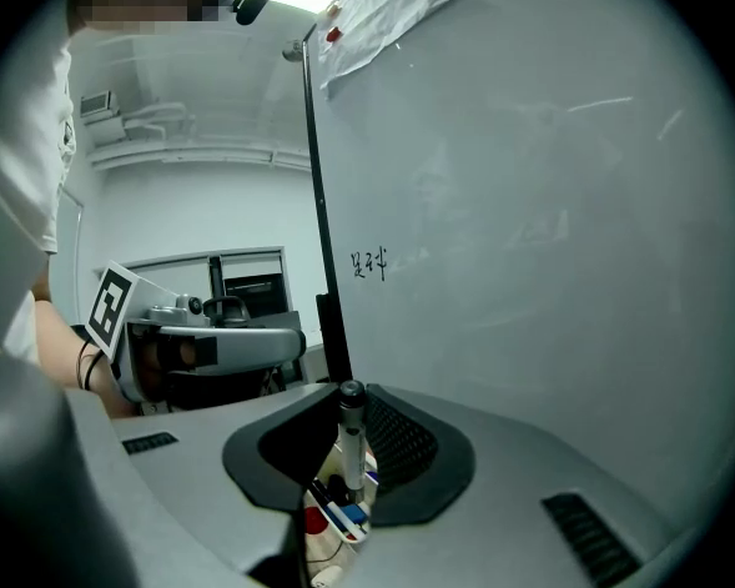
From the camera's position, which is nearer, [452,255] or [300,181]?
[452,255]

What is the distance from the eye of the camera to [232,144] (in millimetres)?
1382

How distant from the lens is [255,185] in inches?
74.81

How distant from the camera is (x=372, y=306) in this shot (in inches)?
7.15

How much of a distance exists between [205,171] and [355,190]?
2.67 m

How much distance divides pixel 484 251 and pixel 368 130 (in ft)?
0.50

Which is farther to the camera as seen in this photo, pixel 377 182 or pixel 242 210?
pixel 242 210

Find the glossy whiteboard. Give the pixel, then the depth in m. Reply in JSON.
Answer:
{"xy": [519, 225], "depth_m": 0.084}

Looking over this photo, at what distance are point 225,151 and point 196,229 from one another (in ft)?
2.95

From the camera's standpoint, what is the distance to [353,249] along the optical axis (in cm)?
18.9

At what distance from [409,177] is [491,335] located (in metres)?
0.12

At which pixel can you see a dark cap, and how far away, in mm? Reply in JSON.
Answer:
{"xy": [352, 396], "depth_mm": 98}

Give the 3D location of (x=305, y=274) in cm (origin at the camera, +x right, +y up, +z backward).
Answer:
(-77.3, 24.9, -225.6)

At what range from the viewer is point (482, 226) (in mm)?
99

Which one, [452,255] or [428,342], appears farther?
[428,342]

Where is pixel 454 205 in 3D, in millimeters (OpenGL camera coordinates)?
(56, 56, -109)

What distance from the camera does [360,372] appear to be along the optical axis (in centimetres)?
21.6

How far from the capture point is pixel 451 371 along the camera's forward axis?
128 millimetres

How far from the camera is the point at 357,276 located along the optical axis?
0.628 ft
